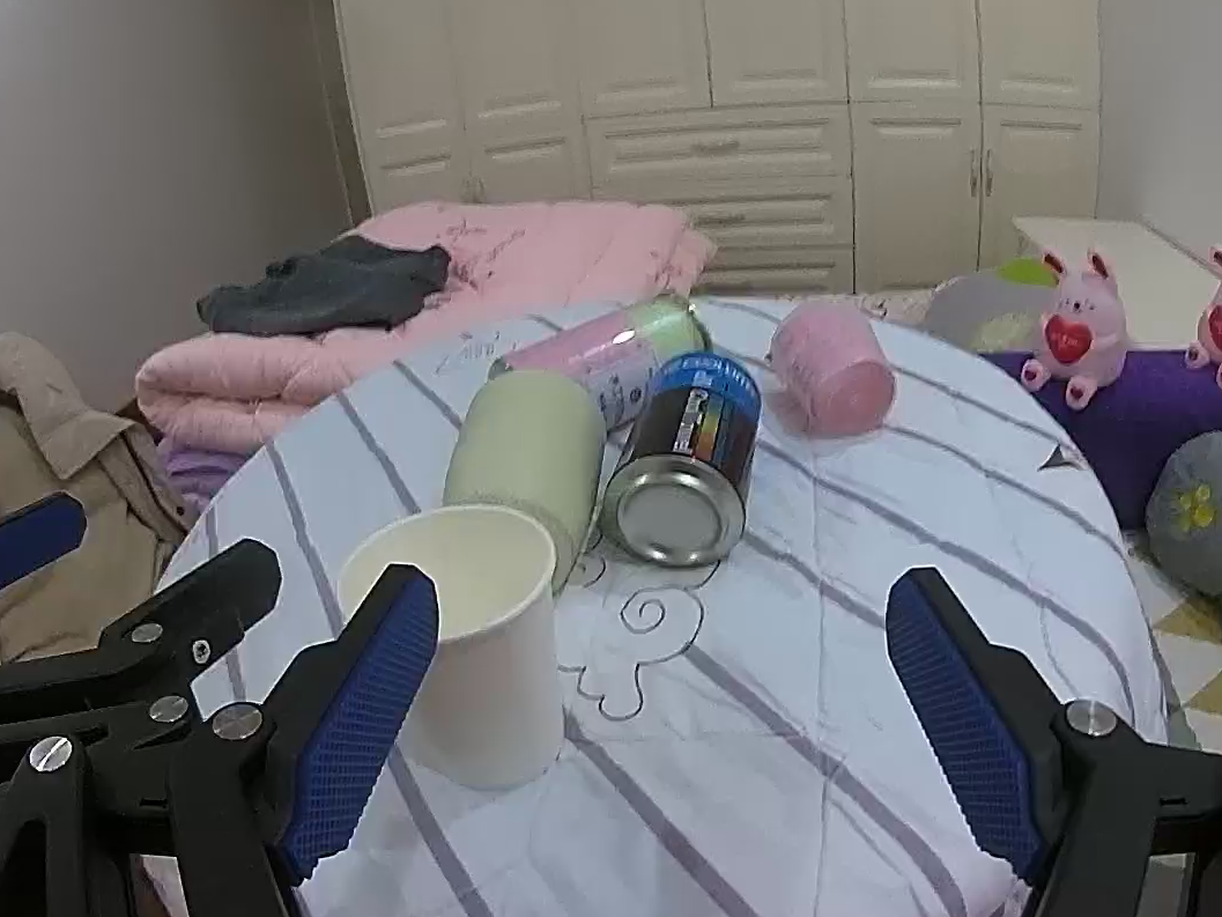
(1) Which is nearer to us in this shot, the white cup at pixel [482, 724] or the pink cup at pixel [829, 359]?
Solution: The white cup
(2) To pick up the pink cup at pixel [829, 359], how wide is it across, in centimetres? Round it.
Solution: Around 6 cm
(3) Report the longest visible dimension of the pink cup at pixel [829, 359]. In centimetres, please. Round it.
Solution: Around 9 cm
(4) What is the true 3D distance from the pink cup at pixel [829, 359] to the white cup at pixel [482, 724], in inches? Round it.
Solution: Around 11 in
